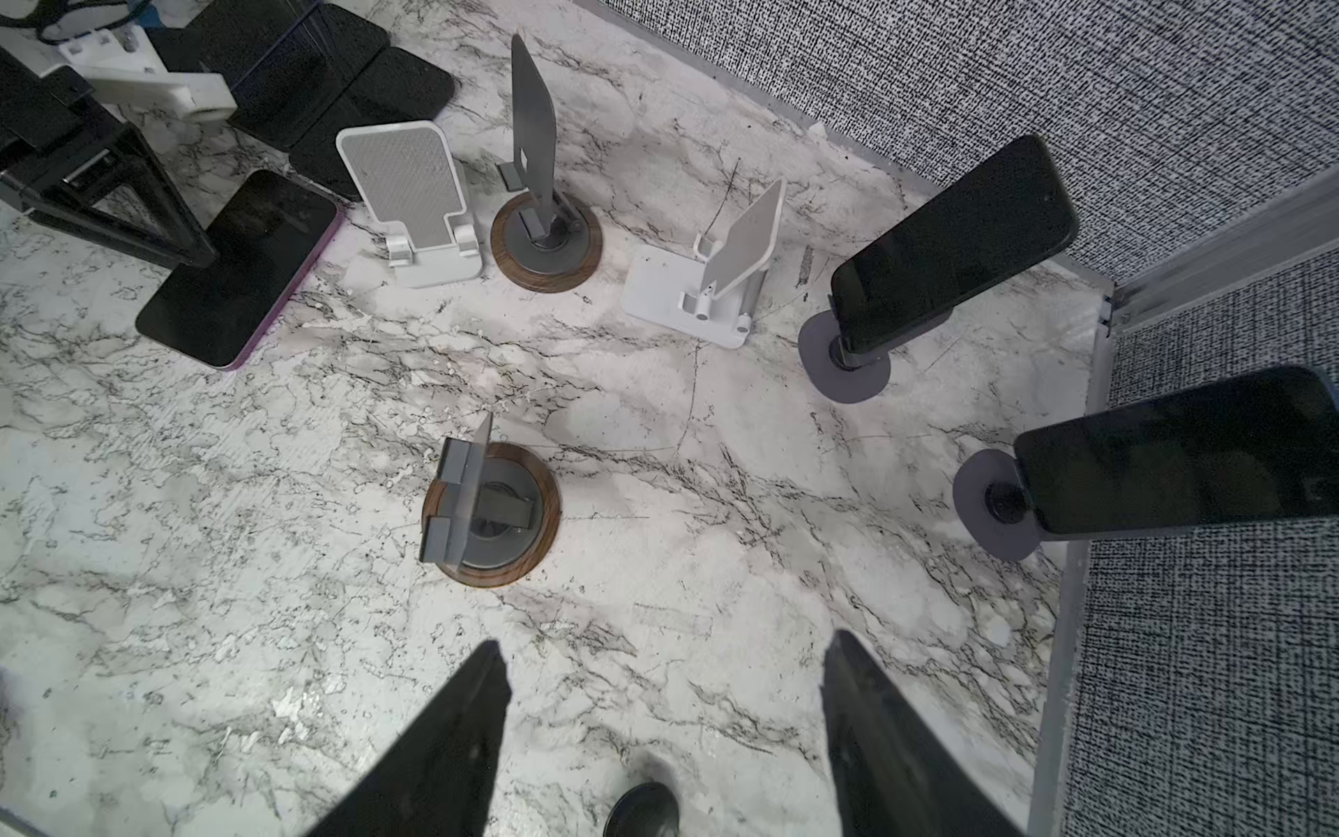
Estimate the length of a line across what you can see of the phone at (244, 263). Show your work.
Physical span ≈ 14.4 cm
Edges: (180, 351), (301, 187)
Span in pixels = sqrt((301 - 180)^2 + (351 - 187)^2) = 204 px
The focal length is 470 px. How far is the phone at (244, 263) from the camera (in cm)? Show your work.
Distance from the camera = focal length * physical span / span in pixels = 470 * 14.4 / 204 = 33.2 cm
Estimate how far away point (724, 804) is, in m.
0.306
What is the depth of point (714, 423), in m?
0.380
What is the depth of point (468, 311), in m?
0.378
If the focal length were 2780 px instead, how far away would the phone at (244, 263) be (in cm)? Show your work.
Distance from the camera = focal length * physical span / span in pixels = 2780 * 14.4 / 204 = 196.2 cm
